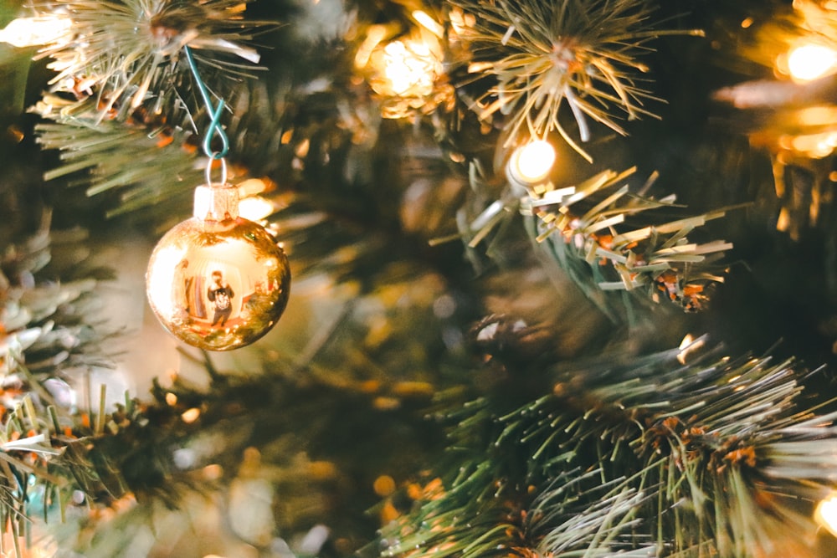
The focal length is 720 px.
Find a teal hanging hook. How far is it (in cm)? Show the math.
Location: (212, 112)
Edge pixels: (187, 45), (222, 158)
Size in the image = sqrt((222 - 187)^2 + (158 - 45)^2) = 118 px
Physical size ≈ 2.9 cm
Distance = focal length * physical size / size in the image = 720 * 2.9 / 118 = 17.7 cm
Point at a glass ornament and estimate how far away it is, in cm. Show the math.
Location: (218, 276)
Edge pixels: (214, 186), (221, 350)
Size in the image = sqrt((221 - 214)^2 + (350 - 186)^2) = 164 px
Physical size ≈ 4.1 cm
Distance = focal length * physical size / size in the image = 720 * 4.1 / 164 = 18.0 cm
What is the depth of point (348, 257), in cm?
23.5
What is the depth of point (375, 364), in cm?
24.5
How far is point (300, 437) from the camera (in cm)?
22.9
